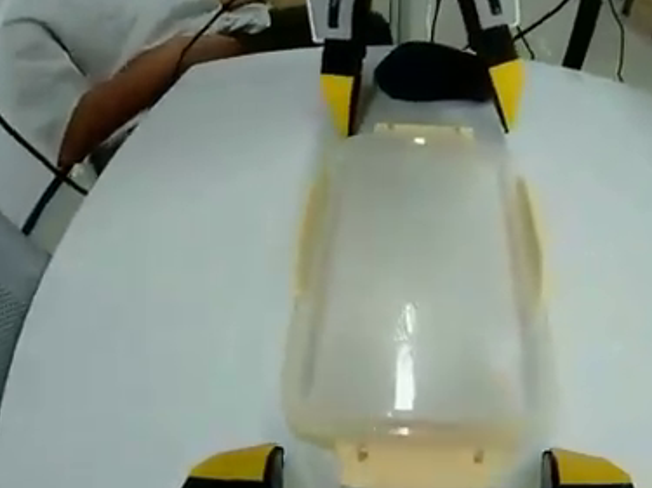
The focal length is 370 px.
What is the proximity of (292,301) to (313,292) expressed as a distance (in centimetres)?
1.1

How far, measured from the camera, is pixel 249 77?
32.8 centimetres

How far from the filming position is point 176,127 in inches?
11.48

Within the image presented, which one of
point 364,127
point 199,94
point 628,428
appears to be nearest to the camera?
point 628,428

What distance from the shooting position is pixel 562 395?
120mm

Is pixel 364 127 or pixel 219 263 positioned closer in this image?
pixel 219 263

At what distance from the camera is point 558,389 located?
122mm

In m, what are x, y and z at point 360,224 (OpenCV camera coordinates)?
(0.018, -0.010, 0.191)

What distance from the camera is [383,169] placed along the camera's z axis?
21.5cm

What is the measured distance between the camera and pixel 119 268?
7.98 inches

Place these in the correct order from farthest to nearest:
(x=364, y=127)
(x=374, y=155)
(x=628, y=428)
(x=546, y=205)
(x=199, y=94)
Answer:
(x=199, y=94) → (x=364, y=127) → (x=374, y=155) → (x=546, y=205) → (x=628, y=428)

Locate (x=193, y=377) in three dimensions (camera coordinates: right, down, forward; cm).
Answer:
(-6.3, 5.9, 15.4)

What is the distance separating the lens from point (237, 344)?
160 millimetres

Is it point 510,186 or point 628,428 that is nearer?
point 628,428

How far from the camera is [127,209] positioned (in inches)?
9.24

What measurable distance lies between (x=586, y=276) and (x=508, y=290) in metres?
0.047

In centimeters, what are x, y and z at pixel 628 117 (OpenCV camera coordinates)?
(26.6, -12.7, 23.6)

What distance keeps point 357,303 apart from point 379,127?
0.443 feet

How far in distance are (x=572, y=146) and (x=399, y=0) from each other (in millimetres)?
1569

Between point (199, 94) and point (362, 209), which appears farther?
point (199, 94)

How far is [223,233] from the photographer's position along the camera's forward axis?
7.99 inches

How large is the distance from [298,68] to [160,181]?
6.65 inches

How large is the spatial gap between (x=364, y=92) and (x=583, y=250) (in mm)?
202
